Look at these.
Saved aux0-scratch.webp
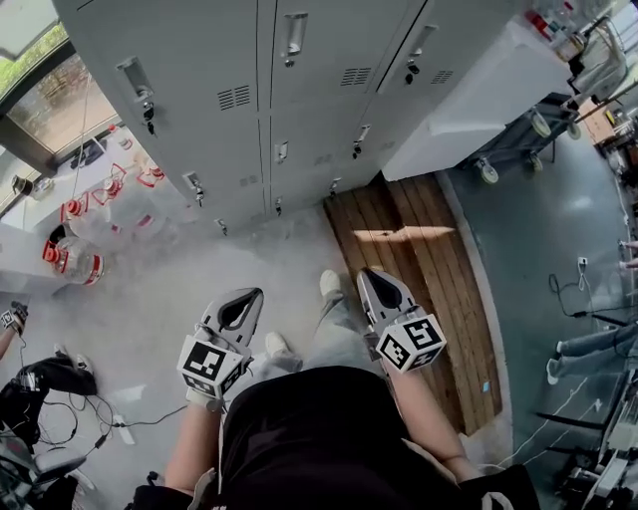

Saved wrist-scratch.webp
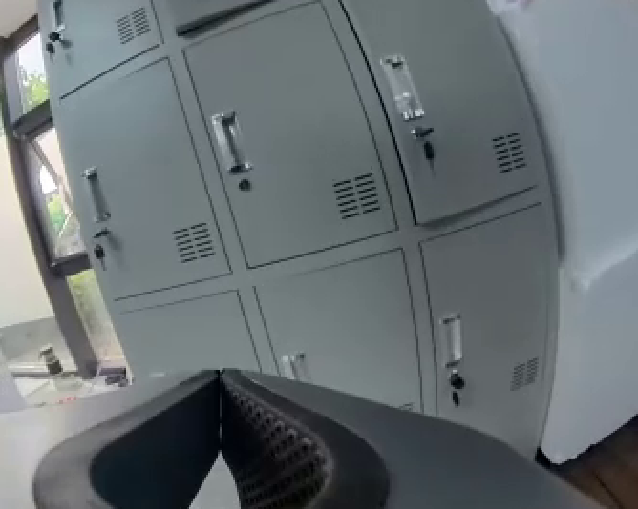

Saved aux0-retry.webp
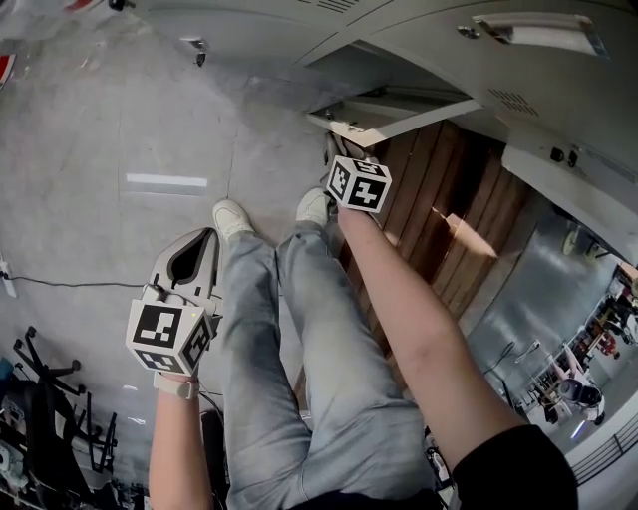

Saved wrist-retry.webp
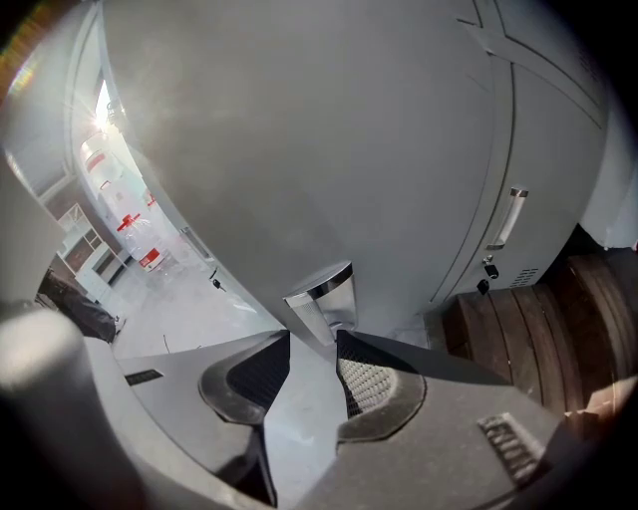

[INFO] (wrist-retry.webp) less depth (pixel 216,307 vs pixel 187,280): pixel 216,307
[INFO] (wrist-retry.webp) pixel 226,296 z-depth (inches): 22
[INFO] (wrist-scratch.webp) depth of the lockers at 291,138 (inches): 18
